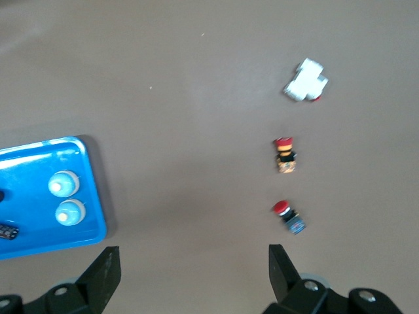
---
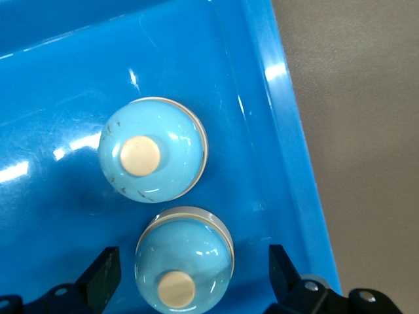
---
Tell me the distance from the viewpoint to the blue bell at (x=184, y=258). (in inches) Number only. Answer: 5.2
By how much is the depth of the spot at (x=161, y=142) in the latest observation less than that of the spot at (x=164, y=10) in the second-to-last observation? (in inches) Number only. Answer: 17.0
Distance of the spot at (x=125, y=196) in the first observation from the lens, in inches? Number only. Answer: 24.4
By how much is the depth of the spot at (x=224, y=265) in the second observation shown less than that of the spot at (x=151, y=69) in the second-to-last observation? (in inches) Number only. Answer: 17.2
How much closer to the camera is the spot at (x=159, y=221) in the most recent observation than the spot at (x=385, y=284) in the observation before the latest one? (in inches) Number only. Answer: 18.8
